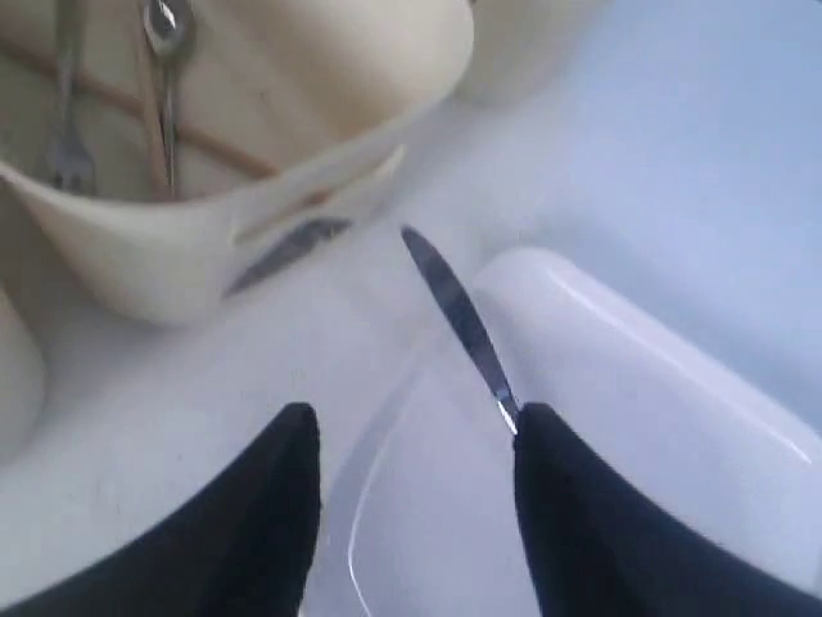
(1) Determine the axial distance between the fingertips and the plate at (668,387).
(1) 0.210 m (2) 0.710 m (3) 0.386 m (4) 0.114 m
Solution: (1) 0.210 m
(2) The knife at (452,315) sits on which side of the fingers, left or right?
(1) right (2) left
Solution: (1) right
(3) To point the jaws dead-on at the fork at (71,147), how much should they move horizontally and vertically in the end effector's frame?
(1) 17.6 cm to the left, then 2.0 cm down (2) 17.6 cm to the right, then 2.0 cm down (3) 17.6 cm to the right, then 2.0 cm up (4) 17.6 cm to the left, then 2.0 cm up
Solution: (4) 17.6 cm to the left, then 2.0 cm up
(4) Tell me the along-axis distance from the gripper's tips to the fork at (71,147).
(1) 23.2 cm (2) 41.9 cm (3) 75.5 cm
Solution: (1) 23.2 cm
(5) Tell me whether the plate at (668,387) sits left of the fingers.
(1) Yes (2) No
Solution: (2) No
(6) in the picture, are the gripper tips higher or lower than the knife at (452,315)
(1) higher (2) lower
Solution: (2) lower
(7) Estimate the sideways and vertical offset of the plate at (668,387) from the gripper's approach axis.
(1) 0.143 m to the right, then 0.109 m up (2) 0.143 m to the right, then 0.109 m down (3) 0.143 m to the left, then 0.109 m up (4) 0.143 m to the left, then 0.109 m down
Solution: (2) 0.143 m to the right, then 0.109 m down
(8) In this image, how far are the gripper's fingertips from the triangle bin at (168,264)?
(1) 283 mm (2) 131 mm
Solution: (2) 131 mm
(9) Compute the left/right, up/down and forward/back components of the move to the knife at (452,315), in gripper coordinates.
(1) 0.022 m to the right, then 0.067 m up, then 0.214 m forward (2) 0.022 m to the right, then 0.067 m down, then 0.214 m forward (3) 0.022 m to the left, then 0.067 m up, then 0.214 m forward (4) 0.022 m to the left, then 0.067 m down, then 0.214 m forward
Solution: (2) 0.022 m to the right, then 0.067 m down, then 0.214 m forward
